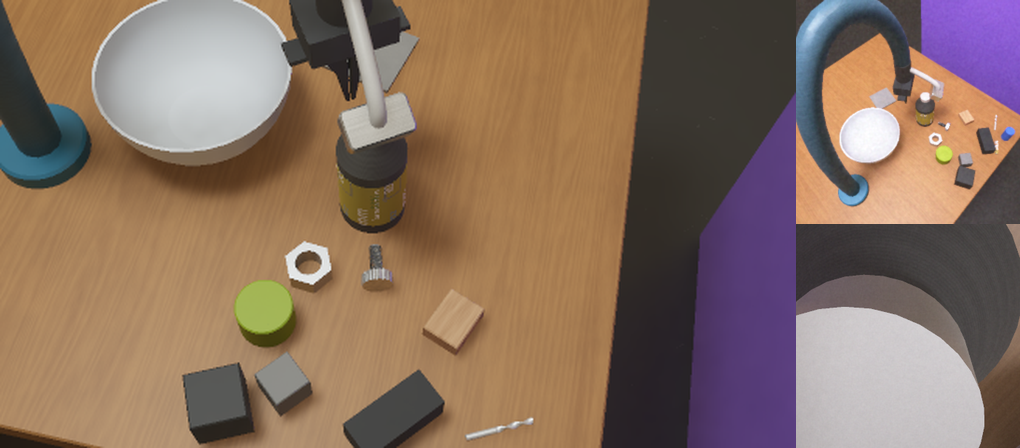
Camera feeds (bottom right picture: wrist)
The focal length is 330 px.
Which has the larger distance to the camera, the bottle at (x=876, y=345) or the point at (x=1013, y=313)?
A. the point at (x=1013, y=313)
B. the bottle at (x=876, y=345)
A
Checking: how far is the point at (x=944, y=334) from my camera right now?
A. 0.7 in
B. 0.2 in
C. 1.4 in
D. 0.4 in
C
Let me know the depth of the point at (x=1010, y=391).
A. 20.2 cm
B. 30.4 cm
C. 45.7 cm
A
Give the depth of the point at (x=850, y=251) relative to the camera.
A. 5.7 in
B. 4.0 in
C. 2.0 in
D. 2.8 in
C
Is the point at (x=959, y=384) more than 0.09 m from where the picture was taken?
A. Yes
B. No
B
